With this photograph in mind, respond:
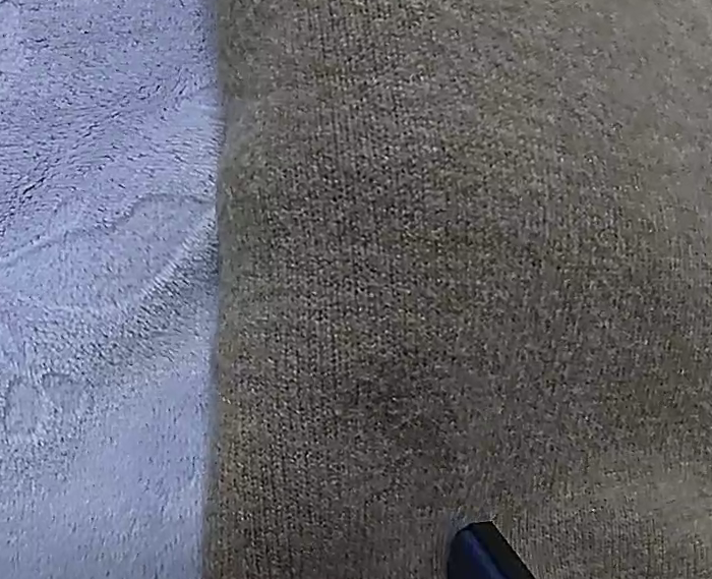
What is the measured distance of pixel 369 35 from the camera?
11.7 cm

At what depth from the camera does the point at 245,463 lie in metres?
0.104

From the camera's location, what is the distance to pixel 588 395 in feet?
0.393

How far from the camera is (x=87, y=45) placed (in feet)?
0.411

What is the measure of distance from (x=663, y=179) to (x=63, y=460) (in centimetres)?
14.0

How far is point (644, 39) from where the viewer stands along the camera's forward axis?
141mm

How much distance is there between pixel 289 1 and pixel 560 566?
0.124 metres

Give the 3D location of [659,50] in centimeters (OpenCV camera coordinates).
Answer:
(8.2, -6.2, 14.3)

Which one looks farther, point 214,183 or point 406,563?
point 214,183

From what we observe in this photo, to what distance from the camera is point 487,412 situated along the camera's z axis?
0.370 ft

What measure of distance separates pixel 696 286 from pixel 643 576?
64mm

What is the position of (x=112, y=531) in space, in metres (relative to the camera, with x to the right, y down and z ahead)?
(-0.044, 0.045, 0.103)

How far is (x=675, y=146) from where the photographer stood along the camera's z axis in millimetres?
135

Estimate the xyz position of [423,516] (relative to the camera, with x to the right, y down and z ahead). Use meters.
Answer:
(0.013, 0.040, 0.107)

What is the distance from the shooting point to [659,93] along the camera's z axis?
138mm

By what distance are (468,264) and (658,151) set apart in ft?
0.201

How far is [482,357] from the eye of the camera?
0.370 ft

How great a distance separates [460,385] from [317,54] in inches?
2.63

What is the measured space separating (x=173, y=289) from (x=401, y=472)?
0.055m

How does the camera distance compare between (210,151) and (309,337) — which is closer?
(309,337)
